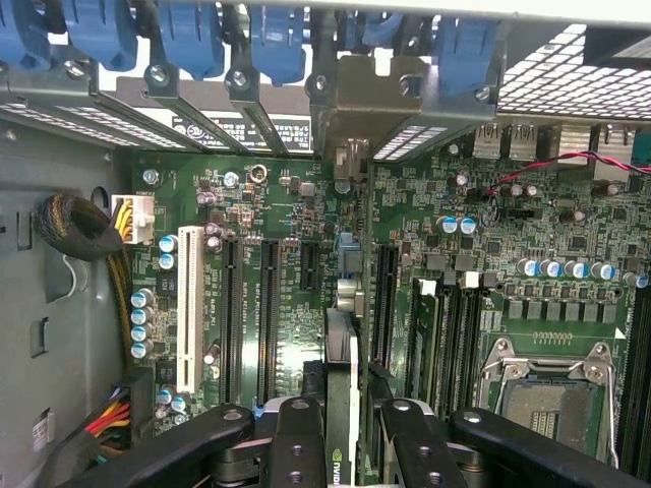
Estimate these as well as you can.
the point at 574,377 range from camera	9 inches
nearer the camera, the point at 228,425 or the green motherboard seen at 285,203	The point at 228,425
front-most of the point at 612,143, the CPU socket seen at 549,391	The point at 612,143
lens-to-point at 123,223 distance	7 inches
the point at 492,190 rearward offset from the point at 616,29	5 inches
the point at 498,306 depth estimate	9 inches
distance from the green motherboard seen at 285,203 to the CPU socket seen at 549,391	7 inches
